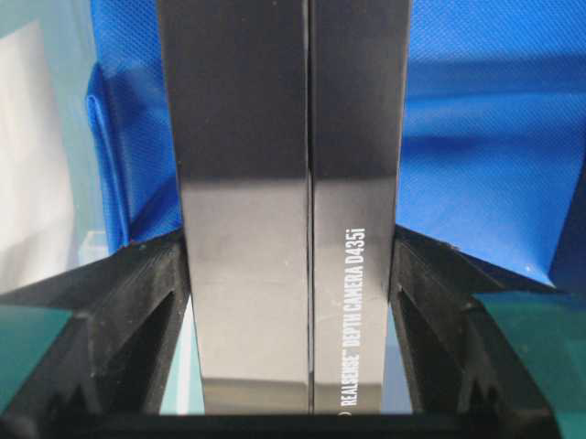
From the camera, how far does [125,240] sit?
230mm

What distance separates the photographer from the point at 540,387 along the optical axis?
0.088 m

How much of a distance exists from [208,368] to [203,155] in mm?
62

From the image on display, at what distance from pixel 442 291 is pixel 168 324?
66 mm

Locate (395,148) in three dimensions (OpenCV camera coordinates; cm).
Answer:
(2.6, -1.6, 13.9)

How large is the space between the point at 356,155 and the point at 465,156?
0.374ft

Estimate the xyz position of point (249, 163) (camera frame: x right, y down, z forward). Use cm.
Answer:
(-0.8, -1.2, 13.9)

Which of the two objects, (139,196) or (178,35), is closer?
(178,35)

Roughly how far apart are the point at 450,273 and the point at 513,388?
0.034m

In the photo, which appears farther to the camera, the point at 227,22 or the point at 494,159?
the point at 494,159

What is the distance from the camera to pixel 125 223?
0.227 m

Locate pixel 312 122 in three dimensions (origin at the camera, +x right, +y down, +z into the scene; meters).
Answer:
(0.007, -0.022, 0.135)

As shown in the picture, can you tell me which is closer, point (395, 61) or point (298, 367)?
point (395, 61)

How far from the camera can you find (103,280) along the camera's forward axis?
0.385ft

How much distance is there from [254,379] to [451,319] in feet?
0.227

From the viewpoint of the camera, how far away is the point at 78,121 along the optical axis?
0.180m

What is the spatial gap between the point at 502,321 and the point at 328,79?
0.213 ft

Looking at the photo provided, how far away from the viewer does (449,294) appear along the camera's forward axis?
0.384 ft

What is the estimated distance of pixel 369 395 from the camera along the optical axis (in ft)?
0.556

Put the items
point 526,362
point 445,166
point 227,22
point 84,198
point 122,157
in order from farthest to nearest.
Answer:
point 445,166 → point 122,157 → point 84,198 → point 227,22 → point 526,362

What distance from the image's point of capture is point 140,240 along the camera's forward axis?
23.6cm

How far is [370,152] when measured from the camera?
0.139 metres

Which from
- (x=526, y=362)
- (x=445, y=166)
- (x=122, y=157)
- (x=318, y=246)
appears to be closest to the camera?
(x=526, y=362)
